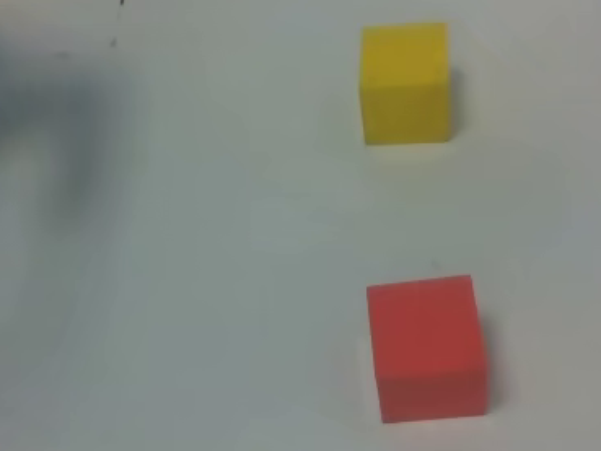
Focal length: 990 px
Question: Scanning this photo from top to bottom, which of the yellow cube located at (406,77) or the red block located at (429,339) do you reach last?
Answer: The red block

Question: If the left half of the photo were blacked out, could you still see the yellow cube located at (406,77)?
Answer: Yes

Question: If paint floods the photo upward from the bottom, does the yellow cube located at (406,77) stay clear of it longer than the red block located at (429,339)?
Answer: Yes

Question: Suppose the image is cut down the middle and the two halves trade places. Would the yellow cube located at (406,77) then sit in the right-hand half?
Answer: No

